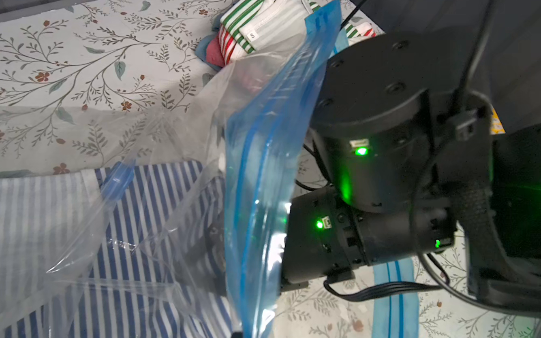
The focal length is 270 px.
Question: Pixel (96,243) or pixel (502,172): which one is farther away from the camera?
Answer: pixel (96,243)

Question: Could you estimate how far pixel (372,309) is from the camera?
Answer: 30.4 cm

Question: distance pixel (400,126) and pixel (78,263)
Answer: 28.0 cm

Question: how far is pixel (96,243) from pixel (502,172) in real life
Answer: 31.3 cm

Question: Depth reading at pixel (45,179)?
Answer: 26.6 cm

